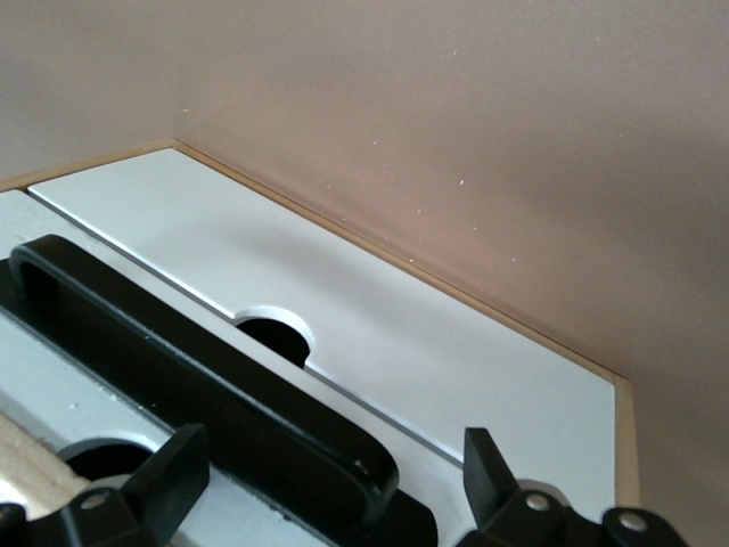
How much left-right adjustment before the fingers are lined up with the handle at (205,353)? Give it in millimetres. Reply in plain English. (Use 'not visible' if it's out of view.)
The TCP must translate sideways to align with the handle at (205,353), by 39 mm to the left.

